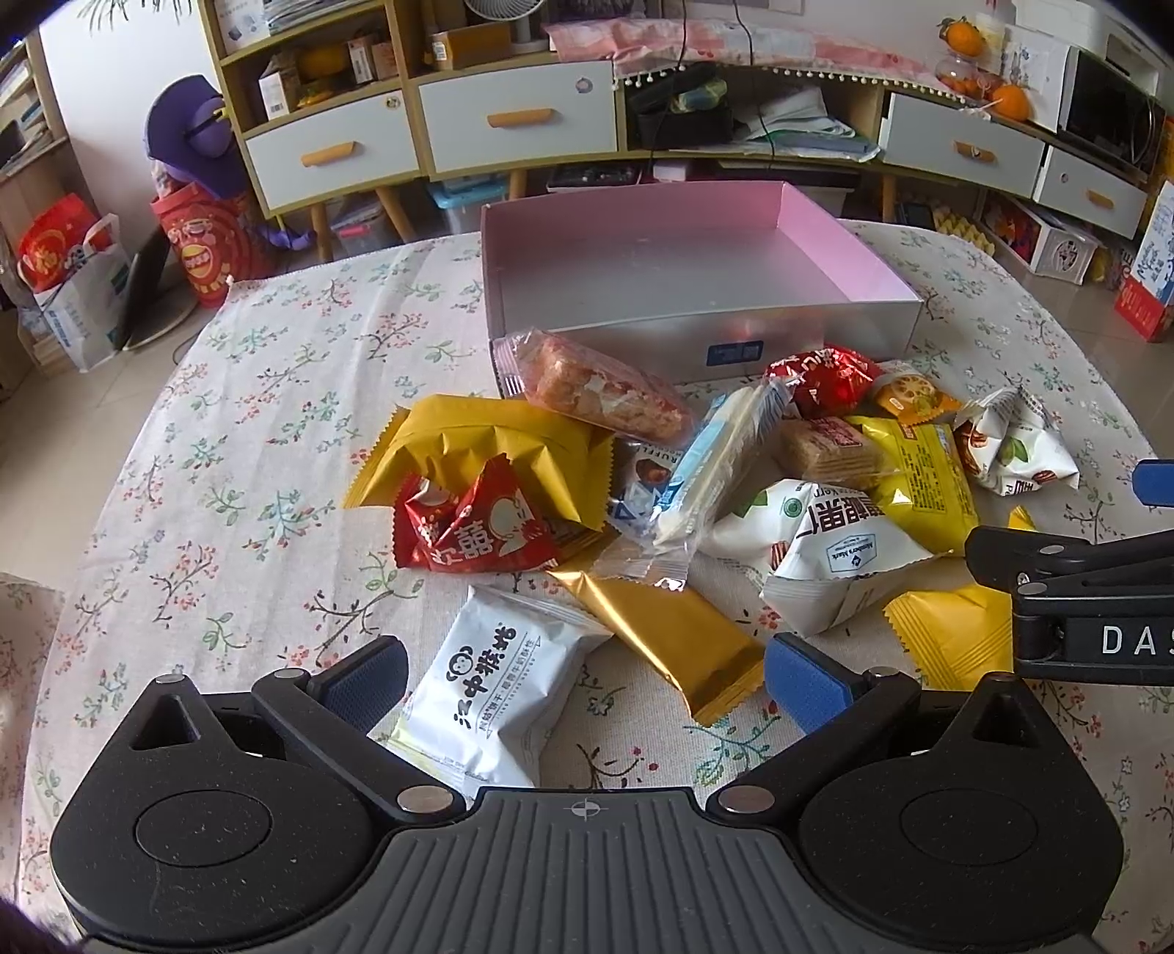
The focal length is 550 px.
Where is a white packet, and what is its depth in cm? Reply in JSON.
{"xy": [500, 694], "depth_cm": 18.3}
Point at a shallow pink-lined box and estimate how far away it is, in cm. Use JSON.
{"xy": [830, 243], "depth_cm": 34.6}
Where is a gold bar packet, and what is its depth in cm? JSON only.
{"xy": [661, 632], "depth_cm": 19.4}
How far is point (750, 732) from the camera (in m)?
0.18
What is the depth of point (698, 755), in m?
0.18
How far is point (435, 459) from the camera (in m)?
0.23
